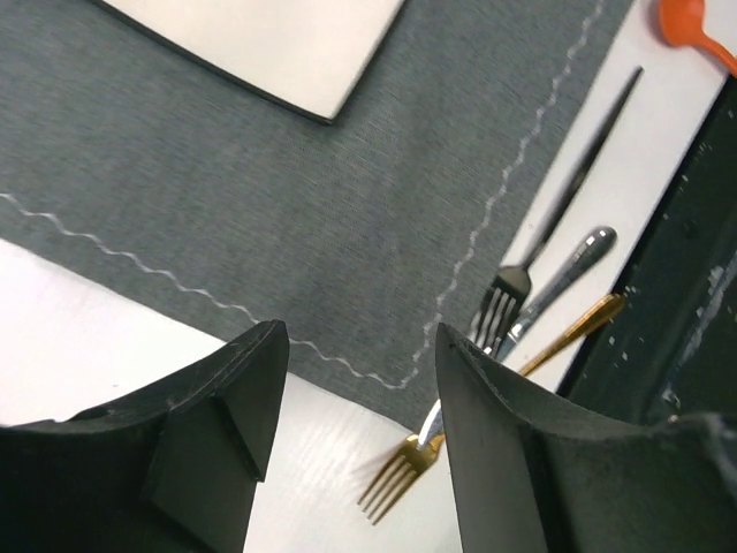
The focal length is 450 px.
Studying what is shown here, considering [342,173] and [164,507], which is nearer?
[164,507]

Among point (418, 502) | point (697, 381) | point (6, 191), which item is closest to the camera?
point (6, 191)

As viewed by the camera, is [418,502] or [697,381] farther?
[697,381]

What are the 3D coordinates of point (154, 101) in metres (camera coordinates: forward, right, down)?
(0.249, -0.122, -0.100)

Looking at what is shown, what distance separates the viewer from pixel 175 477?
2.69 inches

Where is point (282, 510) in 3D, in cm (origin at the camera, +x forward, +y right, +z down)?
(26.8, -5.4, 13.8)

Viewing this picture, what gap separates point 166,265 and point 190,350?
0.050m

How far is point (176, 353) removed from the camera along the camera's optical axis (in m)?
0.256

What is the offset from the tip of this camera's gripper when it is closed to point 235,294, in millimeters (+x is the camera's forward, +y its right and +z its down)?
(110, -75, -8)

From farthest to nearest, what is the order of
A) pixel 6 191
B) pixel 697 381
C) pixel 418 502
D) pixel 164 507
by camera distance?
pixel 697 381 > pixel 418 502 > pixel 6 191 > pixel 164 507

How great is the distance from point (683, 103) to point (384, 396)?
0.923ft

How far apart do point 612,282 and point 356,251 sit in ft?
0.565

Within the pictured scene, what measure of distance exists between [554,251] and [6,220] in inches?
12.55

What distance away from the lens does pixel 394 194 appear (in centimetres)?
27.1

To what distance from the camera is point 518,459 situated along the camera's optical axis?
0.061 metres

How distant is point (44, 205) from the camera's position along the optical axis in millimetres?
242

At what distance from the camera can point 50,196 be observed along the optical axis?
242 mm

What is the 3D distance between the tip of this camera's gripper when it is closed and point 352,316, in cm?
12.3

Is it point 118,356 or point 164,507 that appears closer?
point 164,507

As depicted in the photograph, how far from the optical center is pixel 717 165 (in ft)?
1.011

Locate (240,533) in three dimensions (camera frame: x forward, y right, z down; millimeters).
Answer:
(102, -30, 58)

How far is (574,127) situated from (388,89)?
12.4 cm

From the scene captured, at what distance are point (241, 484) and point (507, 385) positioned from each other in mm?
63

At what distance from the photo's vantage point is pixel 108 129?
246mm

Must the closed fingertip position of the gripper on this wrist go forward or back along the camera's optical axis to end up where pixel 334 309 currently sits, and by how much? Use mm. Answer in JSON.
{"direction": "forward", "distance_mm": 120}

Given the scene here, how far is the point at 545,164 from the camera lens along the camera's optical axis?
11.26 inches

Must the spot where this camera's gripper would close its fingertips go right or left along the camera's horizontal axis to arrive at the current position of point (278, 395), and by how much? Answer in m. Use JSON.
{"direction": "left", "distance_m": 0.024}
